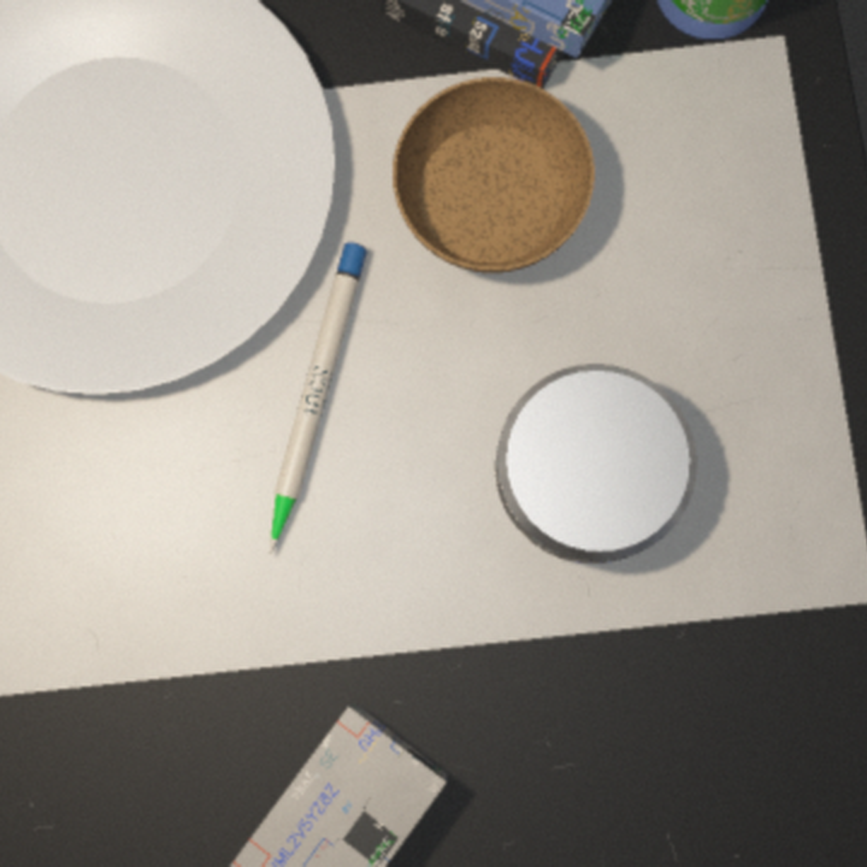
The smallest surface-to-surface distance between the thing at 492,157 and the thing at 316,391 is 2.4 centimetres.
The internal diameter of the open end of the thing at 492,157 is 8.7 centimetres.
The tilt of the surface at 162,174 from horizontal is 0°.
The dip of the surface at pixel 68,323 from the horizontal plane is 20°.
